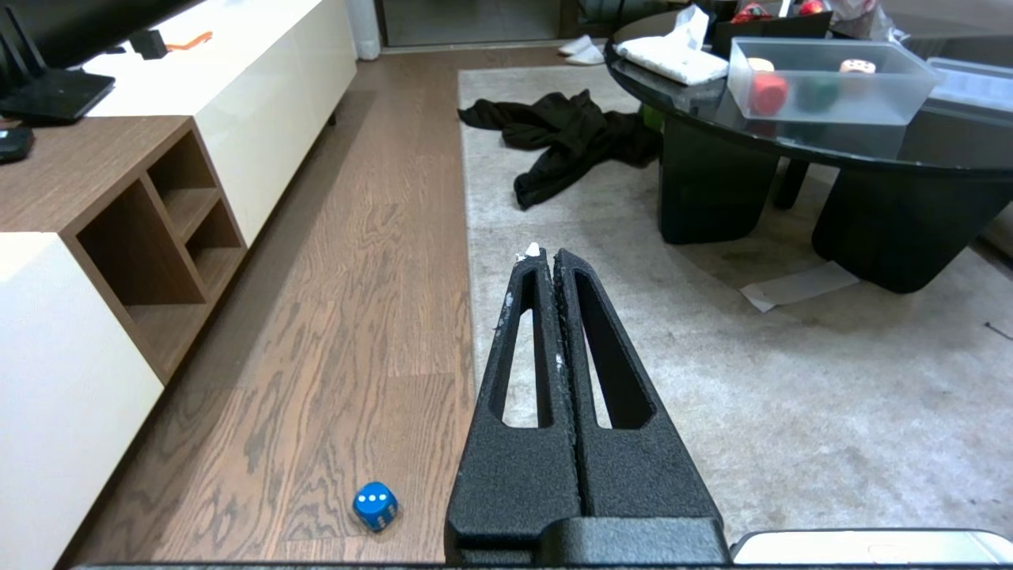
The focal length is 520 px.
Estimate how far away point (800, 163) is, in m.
1.382
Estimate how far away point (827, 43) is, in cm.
86.6
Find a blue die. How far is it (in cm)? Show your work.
Pixel: (376, 506)
Endpoints: (359, 490), (392, 522)
Apparent span = sqrt((392 - 359)^2 + (522 - 490)^2) = 46 px
Real span ≈ 6.7 cm
Distance = focal length * real span / apparent span = 520 * 6.7 / 46 = 75.7 cm
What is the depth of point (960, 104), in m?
0.835
